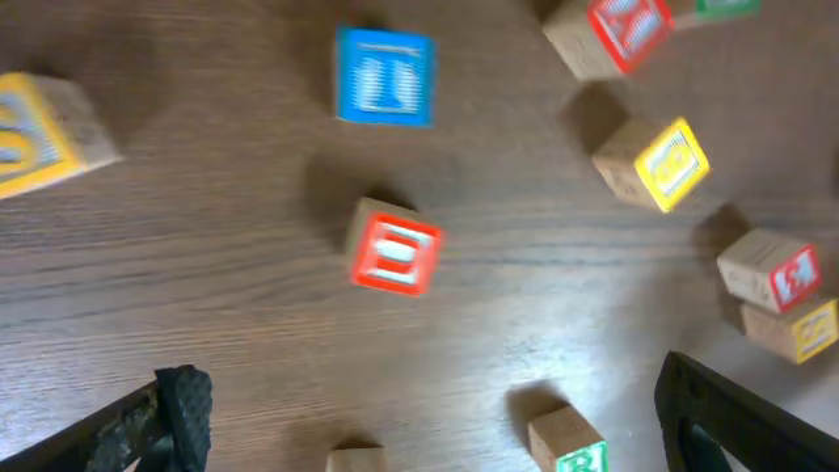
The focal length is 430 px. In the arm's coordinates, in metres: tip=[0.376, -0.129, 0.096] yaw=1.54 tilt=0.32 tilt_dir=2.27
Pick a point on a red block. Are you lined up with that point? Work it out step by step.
Red block: pixel (392, 253)
Going straight down, the gripper lands at: (371, 277)
Gap right in the image ≈ 0.009 m
Gap up in the image ≈ 0.009 m
Image right, in the arm's axes = (cos(yaw), sin(yaw)) = (cos(1.54), sin(1.54)) = (0.031, 1.000)
Image up, in the arm's axes = (-sin(yaw), cos(yaw)) = (-1.000, 0.031)
Move = gap right × image right + gap up × image up = 0.009 × (0.031, 1.000) + 0.009 × (-1.000, 0.031) = (-0.009, 0.009) m
Target = tip + move = (0.376, -0.129) + (-0.009, 0.009) = (0.367, -0.120) m
Distance to move = √((-0.009)² + 0.009²) = 0.013 m
Lined up (within 0.02 m)? 0.013 < 0.02, so yes
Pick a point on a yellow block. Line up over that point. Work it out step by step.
Yellow block: pixel (652, 165)
Going straight down, the gripper lands at: (371, 277)
Gap right in the image ≈ 0.124 m
Gap up in the image ≈ 0.042 m
Image right, in the arm's axes = (cos(yaw), sin(yaw)) = (cos(1.54), sin(1.54)) = (0.031, 1.000)
Image up, in the arm's axes = (-sin(yaw), cos(yaw)) = (-1.000, 0.031)
Move = gap right × image right + gap up × image up = 0.124 × (0.031, 1.000) + 0.042 × (-1.000, 0.031) = (-0.038, 0.125) m
Target = tip + move = (0.376, -0.129) + (-0.038, 0.125) = (0.338, -0.004) m
Distance to move = √((-0.038)² + 0.125²) = 0.131 m
Already lined up (within 0.02 m)? 0.131 ≥ 0.02, so no
